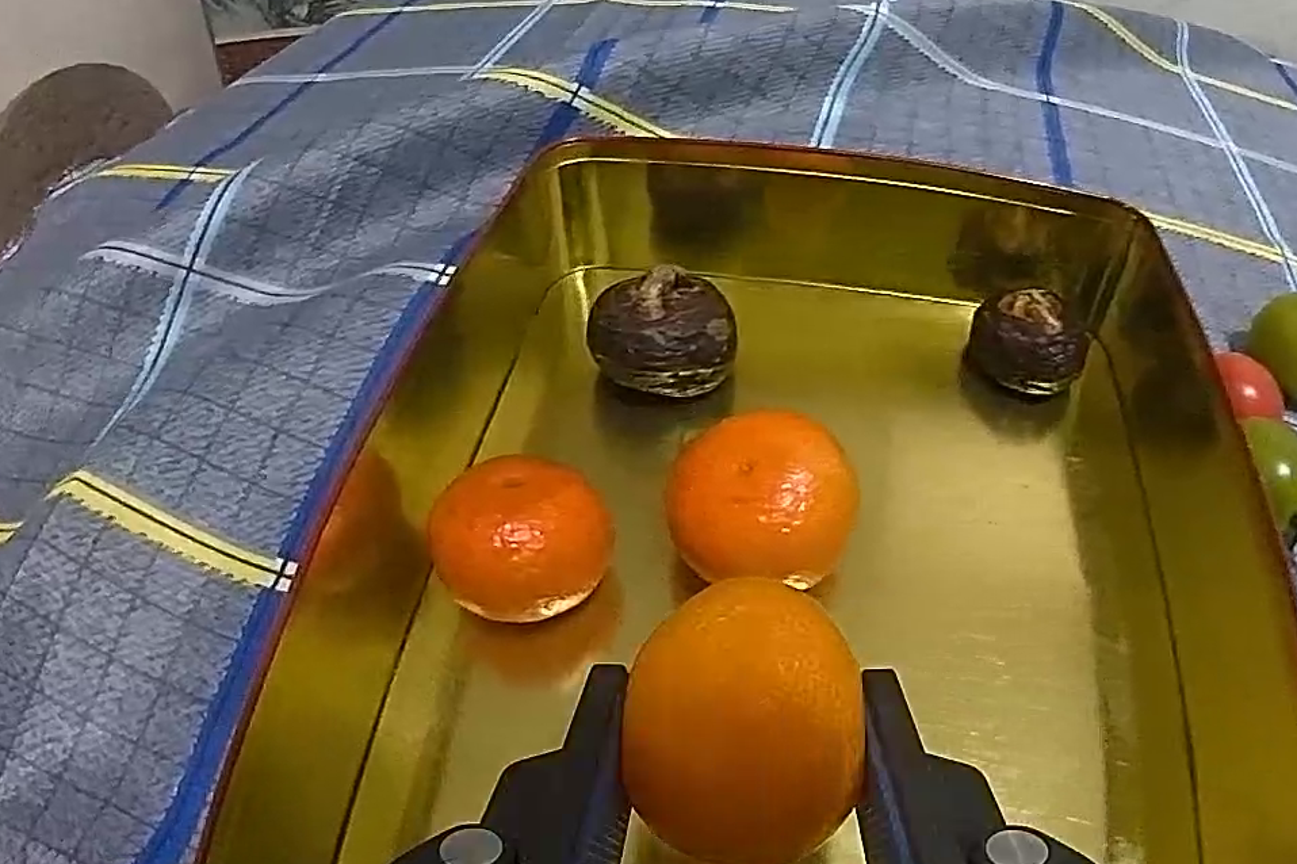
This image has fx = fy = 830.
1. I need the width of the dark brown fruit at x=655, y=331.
3.9 centimetres
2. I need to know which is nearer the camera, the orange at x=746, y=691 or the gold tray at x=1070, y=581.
the orange
